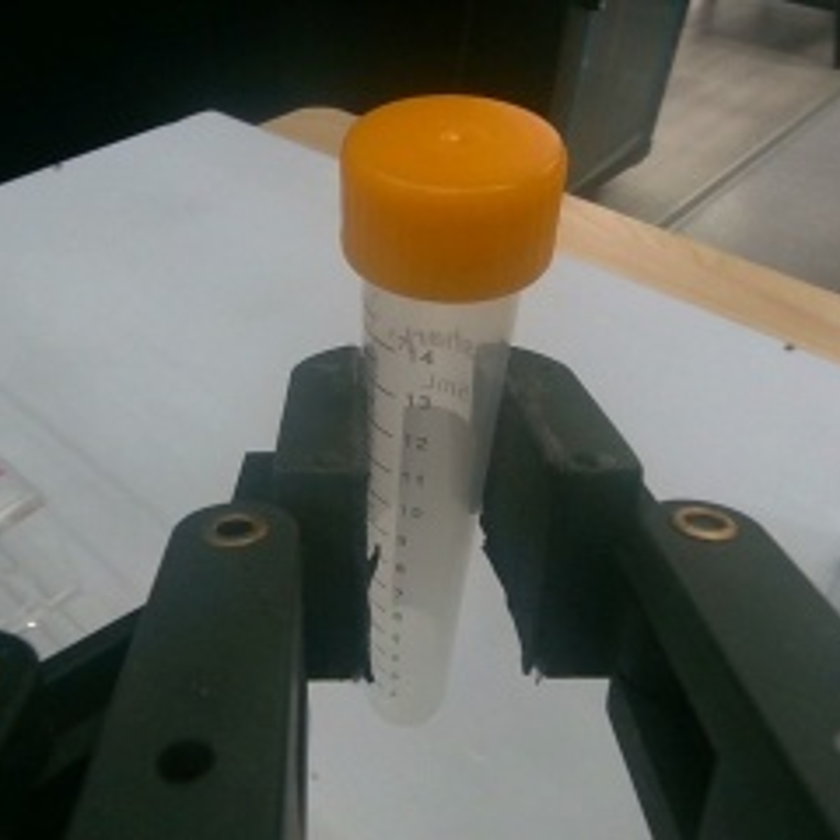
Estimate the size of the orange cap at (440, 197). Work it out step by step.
Actual size ≈ 1.7 cm
Endpoints: (344, 197), (558, 197)
Apparent size = 558 - 344 = 214 px
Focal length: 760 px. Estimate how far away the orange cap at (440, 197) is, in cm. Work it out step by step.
Depth = focal length × actual size / apparent size = 760 × 1.7 / 214 = 6.0 cm
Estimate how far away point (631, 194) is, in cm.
199.9
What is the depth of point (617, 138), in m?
1.78
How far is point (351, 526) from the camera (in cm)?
7.6
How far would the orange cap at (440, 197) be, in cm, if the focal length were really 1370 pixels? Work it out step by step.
Depth = focal length × actual size / apparent size = 1370 × 1.7 / 214 = 10.9 cm
